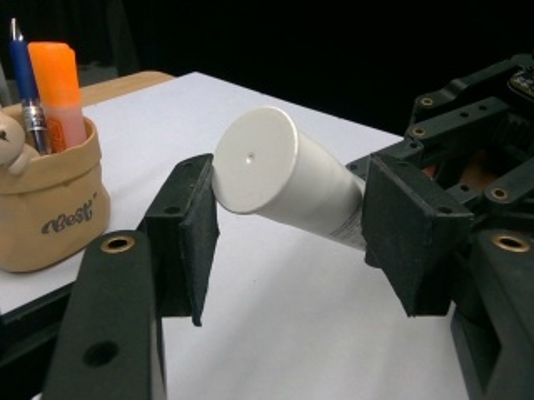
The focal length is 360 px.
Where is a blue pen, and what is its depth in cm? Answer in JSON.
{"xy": [35, 122], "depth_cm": 23.0}
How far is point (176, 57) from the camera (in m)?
1.208
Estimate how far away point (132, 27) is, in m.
1.325
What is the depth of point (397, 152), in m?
0.147
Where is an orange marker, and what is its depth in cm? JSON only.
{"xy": [52, 57], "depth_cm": 21.1}
